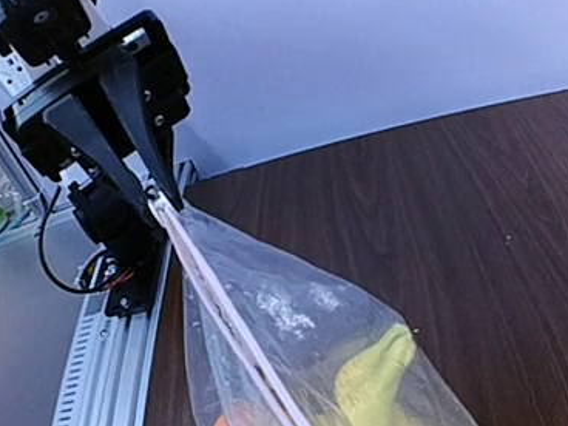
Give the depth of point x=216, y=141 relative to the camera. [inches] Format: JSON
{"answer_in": 31.7}
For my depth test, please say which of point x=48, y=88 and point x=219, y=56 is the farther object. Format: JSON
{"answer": "point x=219, y=56"}
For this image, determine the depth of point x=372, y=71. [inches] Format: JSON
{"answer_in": 29.4}
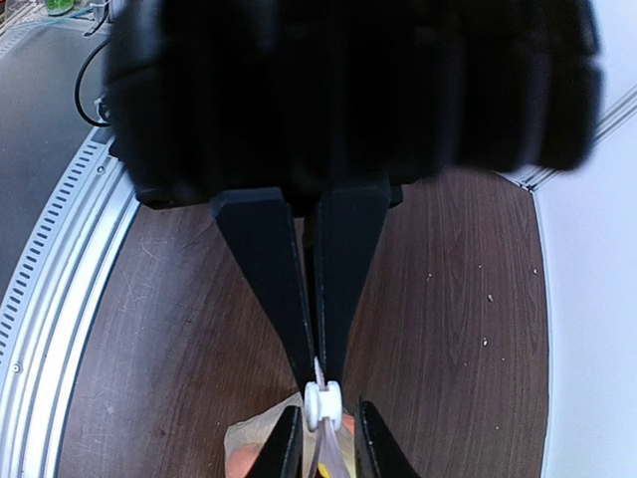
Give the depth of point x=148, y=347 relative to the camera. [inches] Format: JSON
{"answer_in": 12.7}
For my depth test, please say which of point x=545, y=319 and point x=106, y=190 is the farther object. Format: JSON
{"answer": "point x=545, y=319"}
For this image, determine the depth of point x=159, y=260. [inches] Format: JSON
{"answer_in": 14.4}
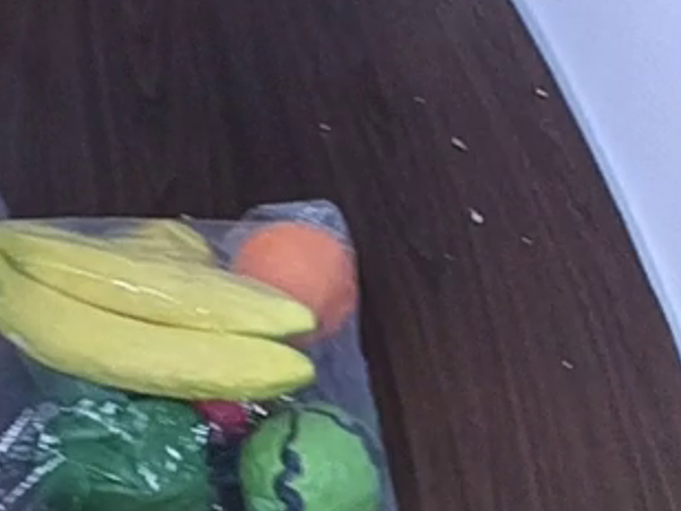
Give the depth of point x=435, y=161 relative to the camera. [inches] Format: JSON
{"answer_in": 24.4}
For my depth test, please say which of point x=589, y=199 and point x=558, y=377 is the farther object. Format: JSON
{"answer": "point x=589, y=199"}
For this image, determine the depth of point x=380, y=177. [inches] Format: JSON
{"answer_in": 23.1}
